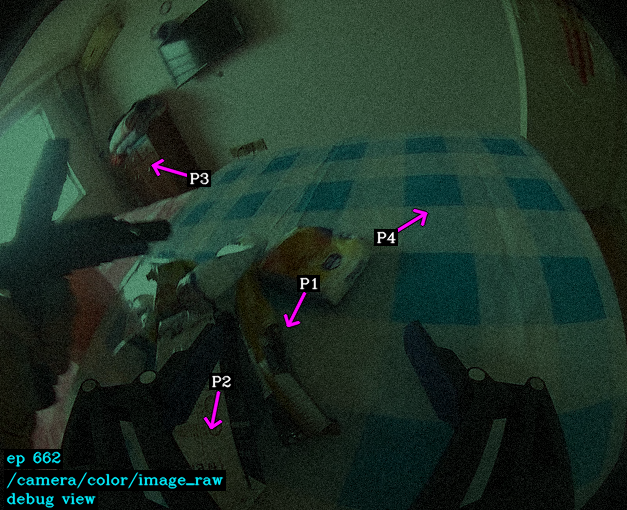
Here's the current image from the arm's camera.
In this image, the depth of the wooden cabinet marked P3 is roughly 162.7 centimeters.
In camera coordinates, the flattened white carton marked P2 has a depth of 9.9 centimeters.
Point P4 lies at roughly 18.7 centimeters from the camera.
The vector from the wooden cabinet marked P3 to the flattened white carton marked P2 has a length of 223.0 centimeters.
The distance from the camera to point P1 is 16.0 centimeters.
